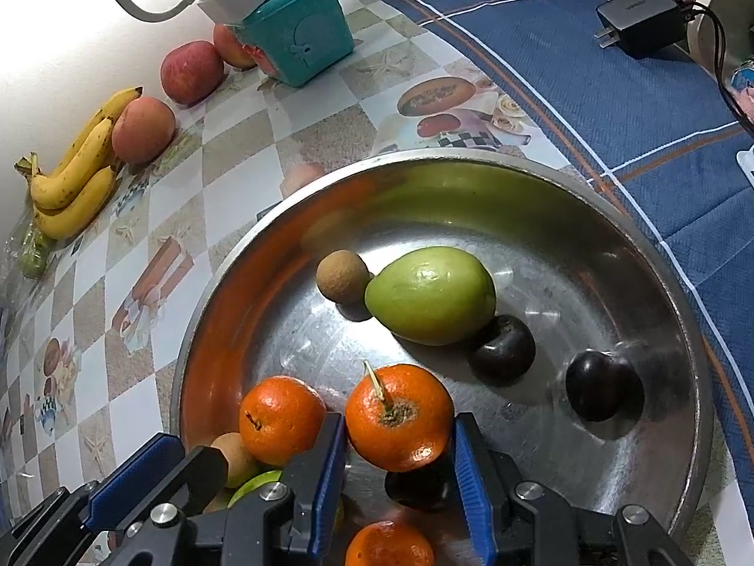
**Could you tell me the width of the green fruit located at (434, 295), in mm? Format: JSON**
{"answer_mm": 44}

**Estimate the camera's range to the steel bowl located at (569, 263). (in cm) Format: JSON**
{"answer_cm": 14.8}

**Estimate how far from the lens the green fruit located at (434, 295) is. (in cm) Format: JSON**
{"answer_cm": 13.1}

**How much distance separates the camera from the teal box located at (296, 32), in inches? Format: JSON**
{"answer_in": 8.0}

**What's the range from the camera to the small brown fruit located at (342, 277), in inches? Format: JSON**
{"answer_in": 6.4}

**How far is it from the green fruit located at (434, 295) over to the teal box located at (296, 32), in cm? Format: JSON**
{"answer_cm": 24.5}

